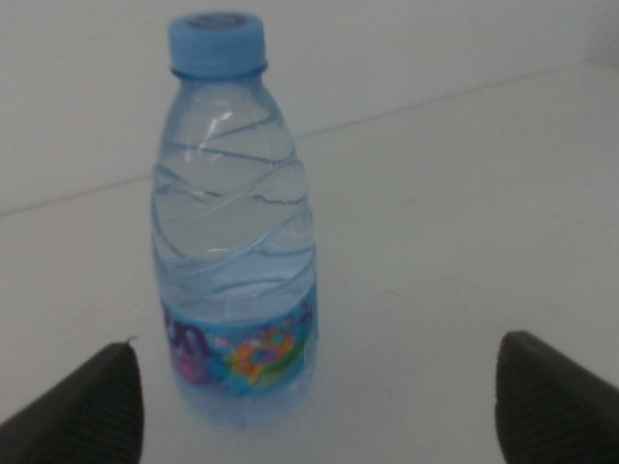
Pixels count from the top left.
- Looking at this photo, what's the depth of the spot at 359,236 in cm? Reply in plain English.
- It's roughly 38 cm from the lens.
- What's the distance from my viewpoint to the spot at 422,210 in cm? Reply in plain English.
- Roughly 41 cm.
- Quick one: the spot at 526,279 nearer the lens than the spot at 432,96?
- Yes.
